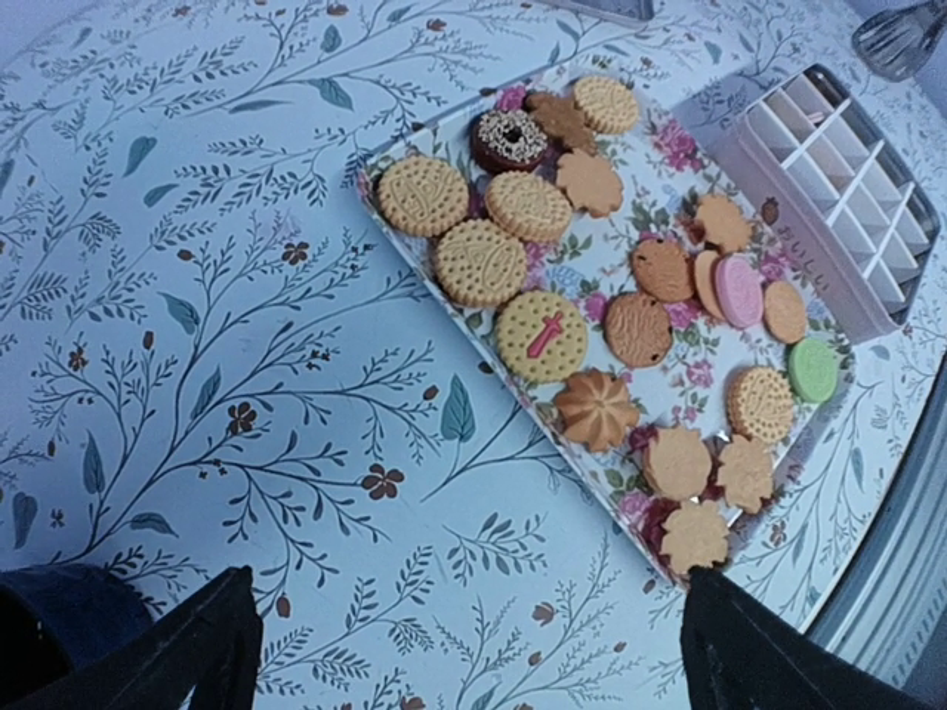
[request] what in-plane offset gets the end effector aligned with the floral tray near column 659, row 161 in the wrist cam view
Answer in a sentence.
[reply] The horizontal and vertical correction to target the floral tray near column 659, row 161 is 12.5 cm right and 6.8 cm up.
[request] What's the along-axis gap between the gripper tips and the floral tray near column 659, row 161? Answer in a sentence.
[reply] Looking down the gripper's axis, the fingertips are behind the floral tray near column 659, row 161 by 26.7 cm.
